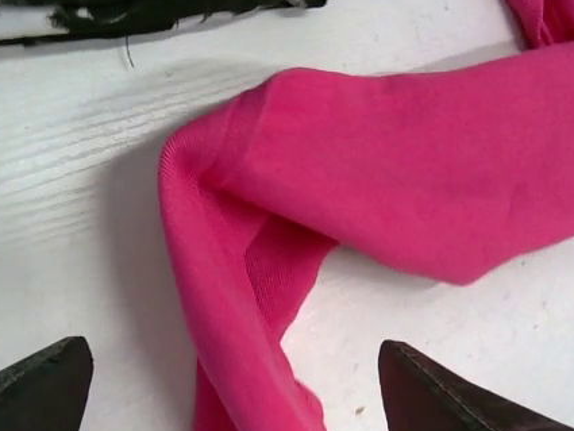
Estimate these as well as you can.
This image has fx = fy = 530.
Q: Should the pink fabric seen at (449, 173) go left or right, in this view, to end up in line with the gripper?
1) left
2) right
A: 1)
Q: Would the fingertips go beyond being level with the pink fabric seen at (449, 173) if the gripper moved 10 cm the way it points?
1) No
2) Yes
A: 1)
